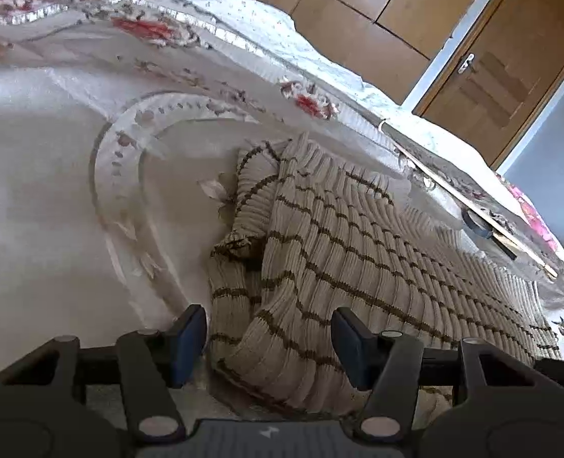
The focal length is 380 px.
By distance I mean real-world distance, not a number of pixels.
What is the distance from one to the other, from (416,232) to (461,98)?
266.9 centimetres

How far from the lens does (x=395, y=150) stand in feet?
1.894

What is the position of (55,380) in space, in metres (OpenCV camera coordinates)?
(-0.050, 0.034, 0.068)

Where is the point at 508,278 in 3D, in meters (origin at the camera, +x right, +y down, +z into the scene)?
(0.260, 0.057, 0.376)

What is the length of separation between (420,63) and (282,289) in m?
2.177

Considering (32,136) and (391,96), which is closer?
(32,136)

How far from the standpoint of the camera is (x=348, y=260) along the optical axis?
8.23 inches

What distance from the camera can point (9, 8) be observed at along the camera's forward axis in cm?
29.0

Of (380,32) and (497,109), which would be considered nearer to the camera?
(380,32)

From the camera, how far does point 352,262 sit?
20.8 centimetres

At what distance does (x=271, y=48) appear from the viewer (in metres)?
0.779

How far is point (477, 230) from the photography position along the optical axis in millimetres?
573

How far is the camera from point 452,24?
1.778 m

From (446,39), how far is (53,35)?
214.6 cm

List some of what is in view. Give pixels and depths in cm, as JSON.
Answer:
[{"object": "thin wooden stick", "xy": [467, 199], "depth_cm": 65.1}, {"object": "beige ribbed knit garment", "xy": [366, 250], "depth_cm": 22.3}, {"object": "white floral bedspread", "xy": [28, 159], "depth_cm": 15.8}]

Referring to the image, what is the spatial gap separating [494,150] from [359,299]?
3.070m

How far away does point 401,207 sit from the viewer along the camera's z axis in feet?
1.171

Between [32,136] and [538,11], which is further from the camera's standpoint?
[538,11]
